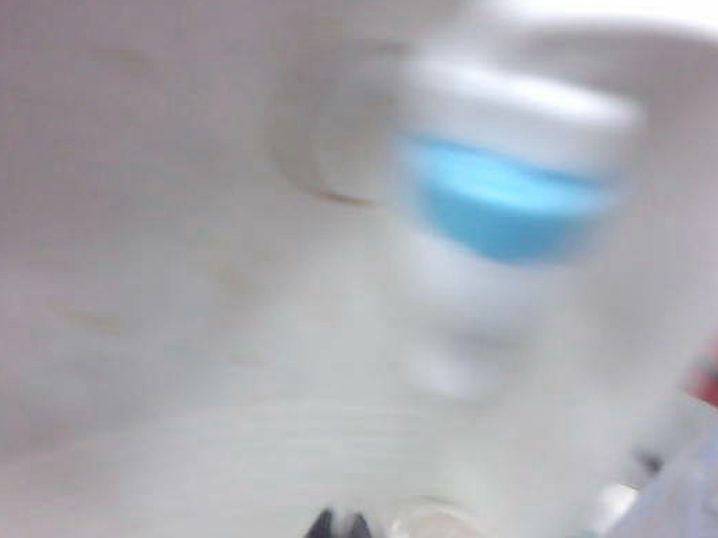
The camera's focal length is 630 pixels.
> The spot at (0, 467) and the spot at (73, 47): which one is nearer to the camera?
the spot at (73, 47)
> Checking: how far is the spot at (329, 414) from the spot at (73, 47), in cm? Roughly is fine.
12 cm
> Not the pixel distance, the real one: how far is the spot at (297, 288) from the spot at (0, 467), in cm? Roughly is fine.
8 cm
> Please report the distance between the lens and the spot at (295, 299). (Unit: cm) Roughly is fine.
14 cm
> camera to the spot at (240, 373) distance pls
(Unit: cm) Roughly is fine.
15 cm
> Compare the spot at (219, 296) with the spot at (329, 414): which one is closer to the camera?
the spot at (219, 296)
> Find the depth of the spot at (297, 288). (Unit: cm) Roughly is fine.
14 cm
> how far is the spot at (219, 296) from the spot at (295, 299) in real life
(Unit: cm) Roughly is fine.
2 cm
